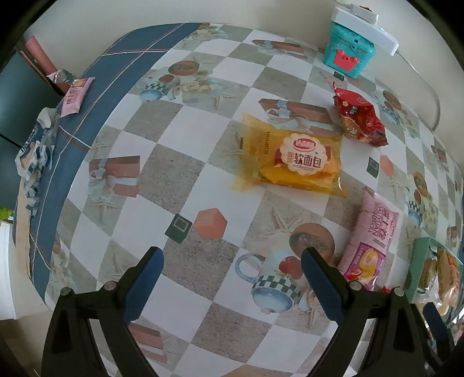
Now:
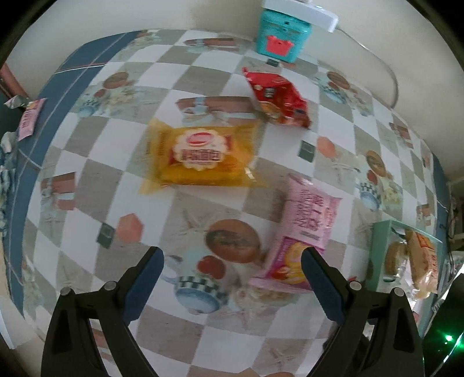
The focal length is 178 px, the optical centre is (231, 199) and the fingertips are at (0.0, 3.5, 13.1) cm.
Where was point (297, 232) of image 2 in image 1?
[371, 239]
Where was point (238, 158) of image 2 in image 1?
[333, 168]
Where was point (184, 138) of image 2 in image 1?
[291, 141]
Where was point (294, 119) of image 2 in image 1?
[368, 137]
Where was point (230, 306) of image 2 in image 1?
[300, 306]
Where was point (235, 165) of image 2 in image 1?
[330, 174]
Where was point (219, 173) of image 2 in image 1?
[316, 180]
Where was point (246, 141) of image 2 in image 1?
[336, 153]
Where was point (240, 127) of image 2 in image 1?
[333, 138]
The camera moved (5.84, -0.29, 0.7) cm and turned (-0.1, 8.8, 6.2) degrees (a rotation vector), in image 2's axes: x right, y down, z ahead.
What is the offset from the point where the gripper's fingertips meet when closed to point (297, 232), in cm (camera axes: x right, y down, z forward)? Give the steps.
Match in image 1: (371, 239)
Lens distortion: too large to triangulate
Depth by eye: about 13.6 cm
Right of the camera: about 5.4 cm
Down from the camera: about 2.7 cm
From the fingertips = (right, down, depth) - fingertips = (5.4, 2.7, 13.6) - (0.0, 3.5, 13.1) = (5.4, -0.8, 0.5) cm
Would the fingertips close on that exact spot? no
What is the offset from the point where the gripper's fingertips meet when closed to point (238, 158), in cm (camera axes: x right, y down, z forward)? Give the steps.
Match in image 1: (333, 168)
Lens distortion: too large to triangulate
Depth by eye: about 14.0 cm
Right of the camera = (x - centre x) * depth / focal length = (238 - 231) * 14.0 / 178 = 0.6 cm
Down from the camera = (y - centre y) * depth / focal length = (158 - 199) * 14.0 / 178 = -3.2 cm
From the fingertips = (right, down, depth) - fingertips = (0.6, -3.2, 14.0) - (0.0, 3.5, 13.1) = (0.6, -6.7, 0.9) cm
Would the fingertips close on that exact spot? no
